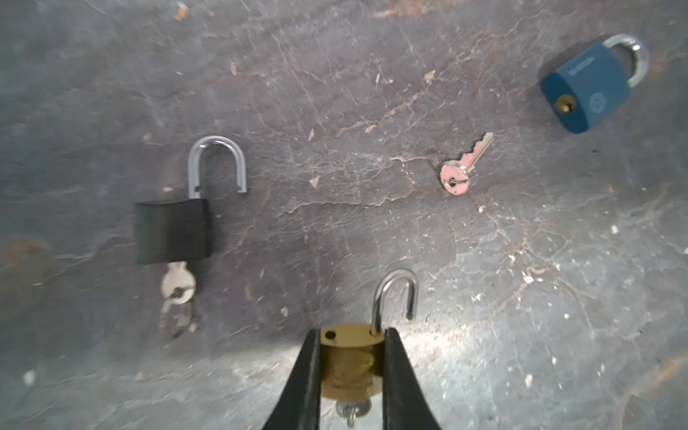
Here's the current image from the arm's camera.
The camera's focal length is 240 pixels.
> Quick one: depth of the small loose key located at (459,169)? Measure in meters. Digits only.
0.137
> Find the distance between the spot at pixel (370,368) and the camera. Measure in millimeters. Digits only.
86
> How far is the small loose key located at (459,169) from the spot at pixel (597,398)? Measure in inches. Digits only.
6.1
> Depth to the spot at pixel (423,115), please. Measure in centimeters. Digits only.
14.0
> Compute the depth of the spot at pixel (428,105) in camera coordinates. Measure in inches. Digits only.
5.5
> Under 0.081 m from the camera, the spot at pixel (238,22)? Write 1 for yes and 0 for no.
0
